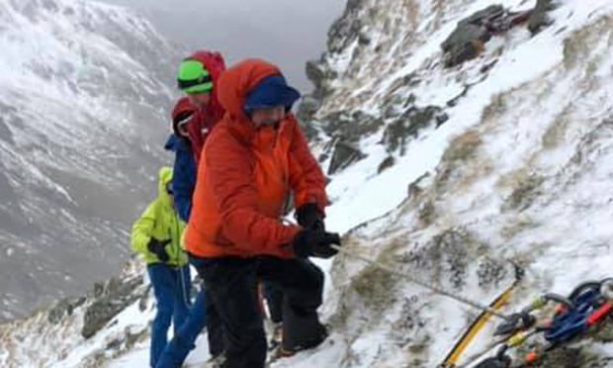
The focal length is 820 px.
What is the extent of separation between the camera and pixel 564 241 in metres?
7.66

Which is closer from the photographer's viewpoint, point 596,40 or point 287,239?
point 287,239

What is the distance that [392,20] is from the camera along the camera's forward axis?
4175 cm

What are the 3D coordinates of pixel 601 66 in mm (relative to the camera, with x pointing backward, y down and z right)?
(-10312, -1471, 3705)

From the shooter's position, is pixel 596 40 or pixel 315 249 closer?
pixel 315 249

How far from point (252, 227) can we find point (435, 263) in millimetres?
2659

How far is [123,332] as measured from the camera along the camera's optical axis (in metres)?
22.4

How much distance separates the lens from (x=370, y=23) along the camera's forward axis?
1805 inches

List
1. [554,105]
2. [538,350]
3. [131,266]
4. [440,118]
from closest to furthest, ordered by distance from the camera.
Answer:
[538,350] → [554,105] → [440,118] → [131,266]

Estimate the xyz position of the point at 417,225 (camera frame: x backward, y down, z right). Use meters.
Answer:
(-10.12, 0.51, 1.37)

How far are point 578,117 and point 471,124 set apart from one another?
4.25 meters

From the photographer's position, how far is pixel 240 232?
665cm

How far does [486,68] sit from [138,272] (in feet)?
82.5

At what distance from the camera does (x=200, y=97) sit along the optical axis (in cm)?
861

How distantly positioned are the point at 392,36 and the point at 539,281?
3434 cm

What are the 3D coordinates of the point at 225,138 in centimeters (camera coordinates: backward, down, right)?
(-685, -38, -67)

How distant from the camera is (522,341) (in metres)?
6.39

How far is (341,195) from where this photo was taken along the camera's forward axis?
19.9 m

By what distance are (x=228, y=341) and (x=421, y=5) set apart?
33278 millimetres

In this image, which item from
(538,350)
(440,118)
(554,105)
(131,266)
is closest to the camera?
(538,350)

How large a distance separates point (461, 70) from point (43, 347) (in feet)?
90.6

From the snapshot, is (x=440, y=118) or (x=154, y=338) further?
(x=440, y=118)

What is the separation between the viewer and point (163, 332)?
11609mm
